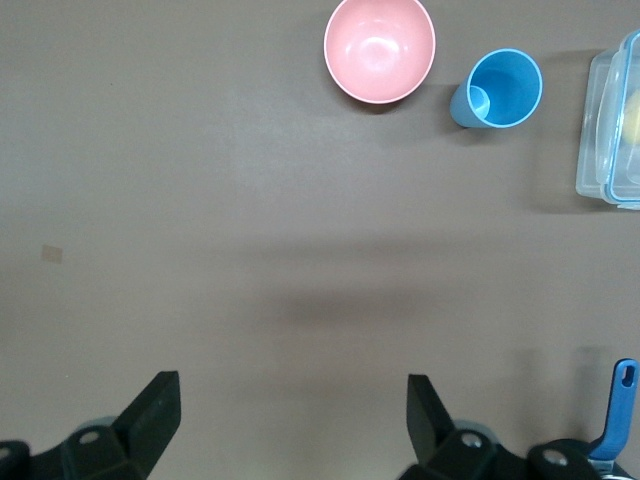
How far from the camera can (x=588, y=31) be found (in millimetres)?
511

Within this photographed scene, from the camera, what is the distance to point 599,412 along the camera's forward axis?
59.8 centimetres

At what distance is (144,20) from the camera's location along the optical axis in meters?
0.52

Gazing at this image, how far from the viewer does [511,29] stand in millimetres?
512

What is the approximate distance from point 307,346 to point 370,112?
352 millimetres

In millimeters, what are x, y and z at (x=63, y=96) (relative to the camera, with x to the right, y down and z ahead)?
(-359, -201, 531)

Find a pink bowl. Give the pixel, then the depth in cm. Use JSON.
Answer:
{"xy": [380, 49], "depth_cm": 50.6}

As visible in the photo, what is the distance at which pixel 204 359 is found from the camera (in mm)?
590

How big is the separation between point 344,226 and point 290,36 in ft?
0.88

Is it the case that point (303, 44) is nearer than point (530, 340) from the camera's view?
Yes

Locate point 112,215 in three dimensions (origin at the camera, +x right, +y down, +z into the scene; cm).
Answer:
(-30.4, -3.8, 55.7)

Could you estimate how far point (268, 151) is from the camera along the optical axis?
0.54 meters

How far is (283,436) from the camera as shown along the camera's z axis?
61.0cm

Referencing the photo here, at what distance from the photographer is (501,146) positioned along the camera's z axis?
1.759ft

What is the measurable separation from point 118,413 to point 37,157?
405 millimetres

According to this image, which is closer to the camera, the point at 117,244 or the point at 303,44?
the point at 303,44

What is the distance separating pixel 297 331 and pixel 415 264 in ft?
0.66

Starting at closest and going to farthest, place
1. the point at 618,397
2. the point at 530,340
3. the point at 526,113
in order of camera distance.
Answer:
the point at 526,113 → the point at 618,397 → the point at 530,340
